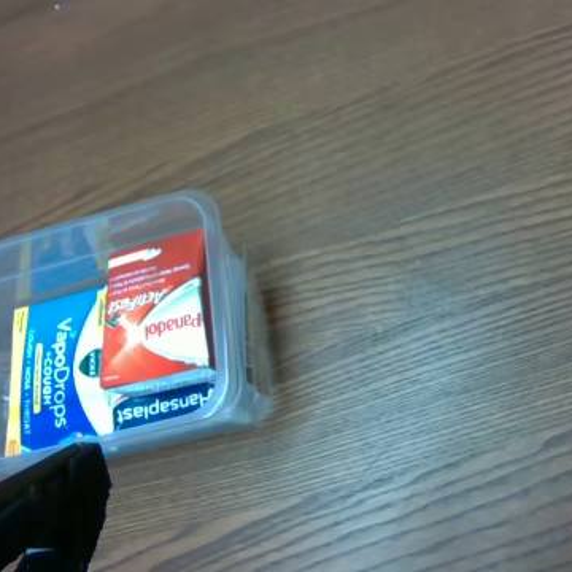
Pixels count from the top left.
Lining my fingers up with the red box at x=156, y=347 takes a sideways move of 10.8cm left.
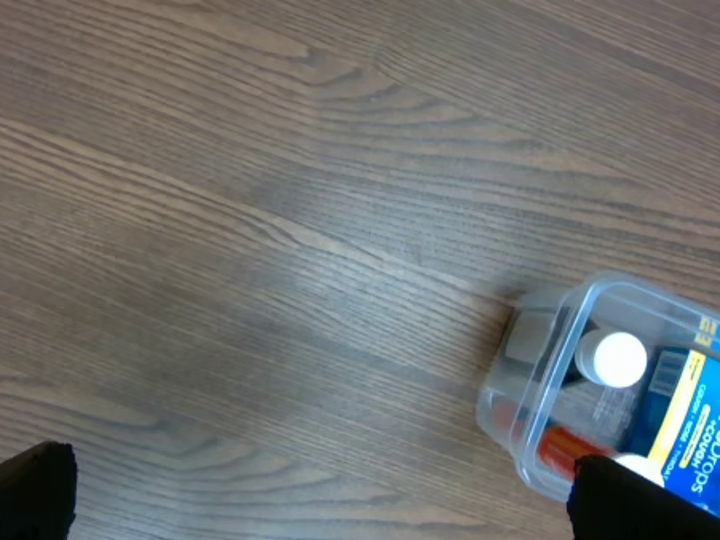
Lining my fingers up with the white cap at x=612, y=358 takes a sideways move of 15.4cm right.
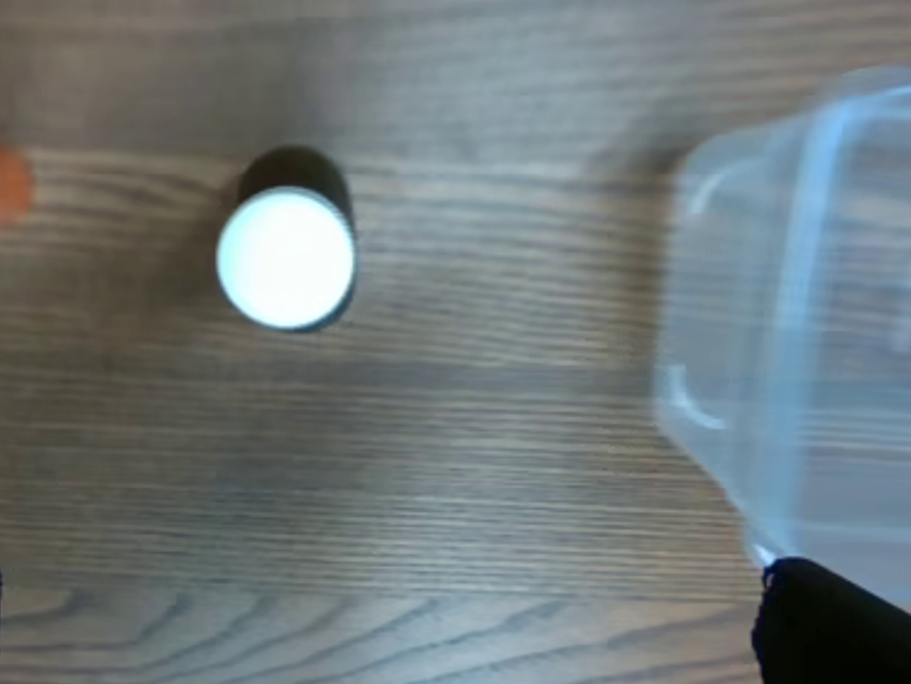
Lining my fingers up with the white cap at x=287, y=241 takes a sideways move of 1.8cm left.
